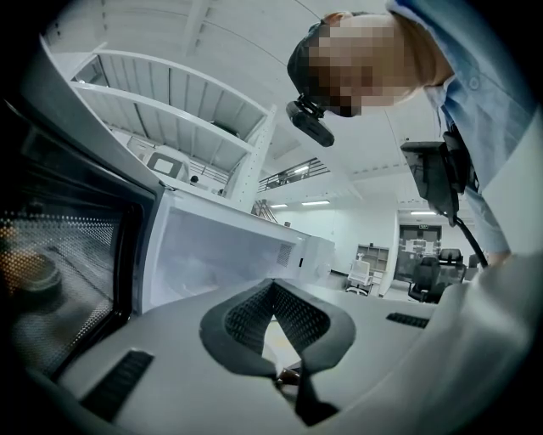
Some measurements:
For this image, determine the depth of the spot at pixel (356,203).
Options: 1.65 meters | 7.71 meters | 3.57 meters
3.57 meters
Depth estimate for the spot at pixel (361,215), please.
Options: 3.36 meters | 6.36 meters
3.36 meters
Would the spot at pixel (338,189) be more than 3 meters from the camera in this shot?
Options: No | Yes
Yes
Depth reading at the spot at pixel (333,185)?
Options: 7.02 meters | 3.51 meters
3.51 meters
What's the camera's distance to the spot at pixel (289,272)?
Options: 0.49 meters | 0.31 meters
0.31 meters
Can you tell me whether the spot at pixel (310,208) or the spot at pixel (197,214) is closer to the camera?
Options: the spot at pixel (310,208) | the spot at pixel (197,214)
the spot at pixel (197,214)
